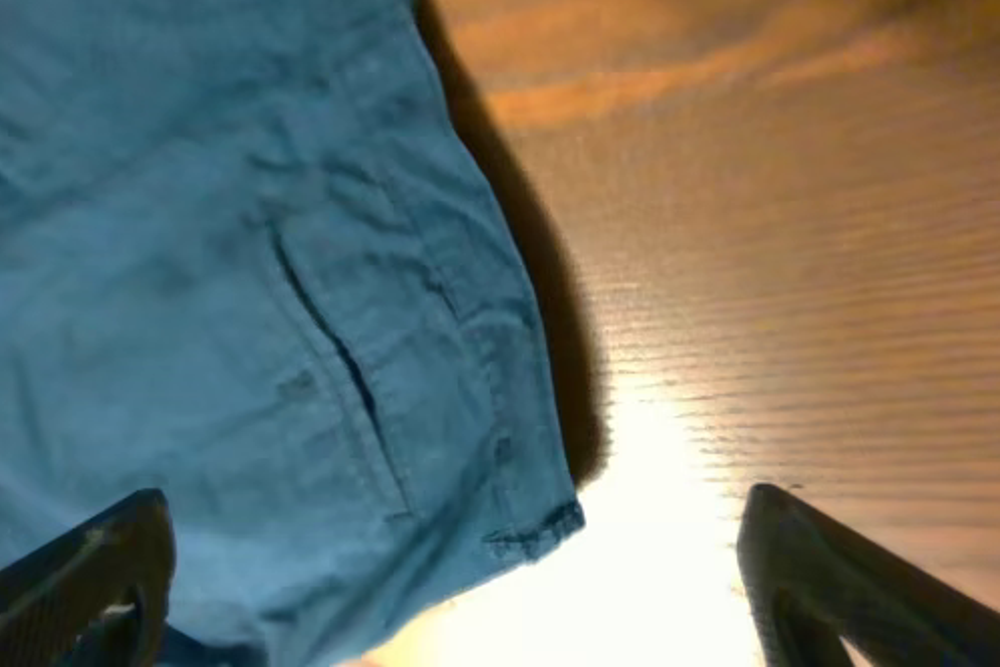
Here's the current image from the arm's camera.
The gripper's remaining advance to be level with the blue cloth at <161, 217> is 23.2 centimetres.
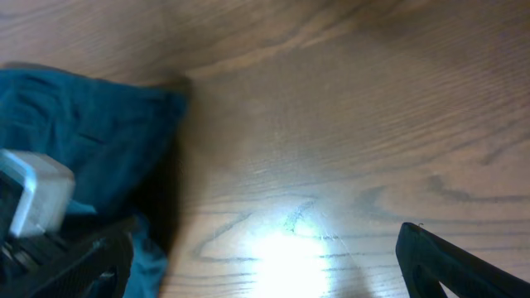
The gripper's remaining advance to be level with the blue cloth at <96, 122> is 30.5 centimetres.
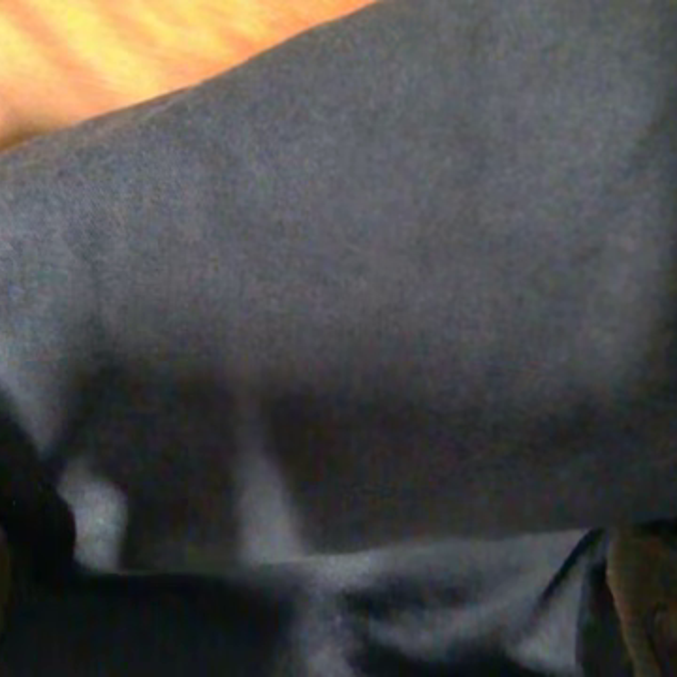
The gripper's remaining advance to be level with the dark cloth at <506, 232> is 0.9 centimetres.
